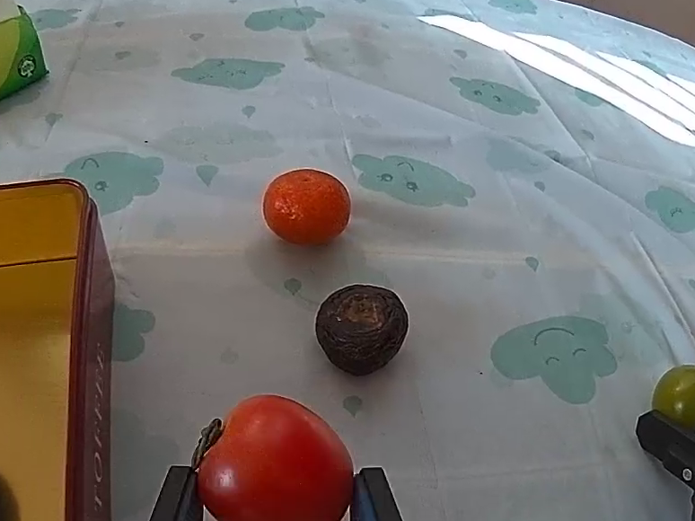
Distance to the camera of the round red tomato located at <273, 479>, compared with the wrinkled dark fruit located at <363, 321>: closer.
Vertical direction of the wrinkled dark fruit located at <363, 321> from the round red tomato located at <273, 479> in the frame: up
